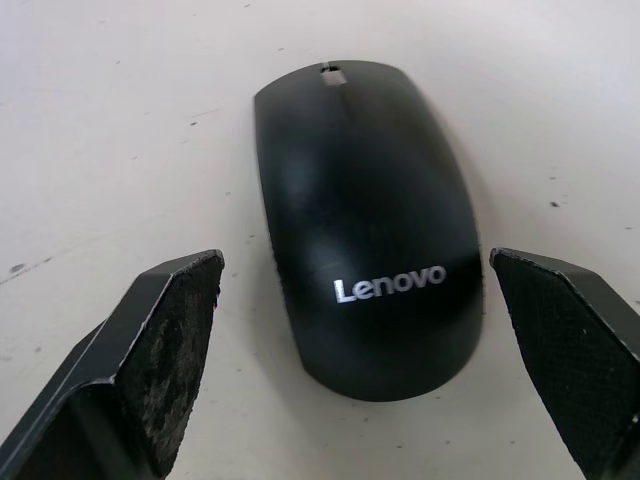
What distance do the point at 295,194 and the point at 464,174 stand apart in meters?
0.059

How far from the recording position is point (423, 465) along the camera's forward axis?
0.312ft

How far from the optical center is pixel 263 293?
0.116m

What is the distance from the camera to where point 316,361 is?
0.331 feet

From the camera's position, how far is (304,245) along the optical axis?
0.330 ft

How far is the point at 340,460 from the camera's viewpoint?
0.098m

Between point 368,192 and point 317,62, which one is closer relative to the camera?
point 368,192

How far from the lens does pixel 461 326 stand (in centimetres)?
9.7

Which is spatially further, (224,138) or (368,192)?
(224,138)

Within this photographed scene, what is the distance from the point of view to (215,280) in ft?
0.328

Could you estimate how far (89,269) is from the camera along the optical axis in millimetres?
124

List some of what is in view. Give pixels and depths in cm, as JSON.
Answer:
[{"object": "mouse cover", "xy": [369, 226], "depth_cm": 9.7}]

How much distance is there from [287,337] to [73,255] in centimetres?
7.6

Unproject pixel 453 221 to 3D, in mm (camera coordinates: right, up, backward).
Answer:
(34, 4, -100)

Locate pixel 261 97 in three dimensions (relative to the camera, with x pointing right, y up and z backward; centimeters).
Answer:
(-1.9, 4.7, -12.9)

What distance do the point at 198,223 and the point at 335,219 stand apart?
0.052 m

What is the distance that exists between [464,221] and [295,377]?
0.062 metres

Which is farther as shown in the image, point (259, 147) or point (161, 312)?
point (259, 147)
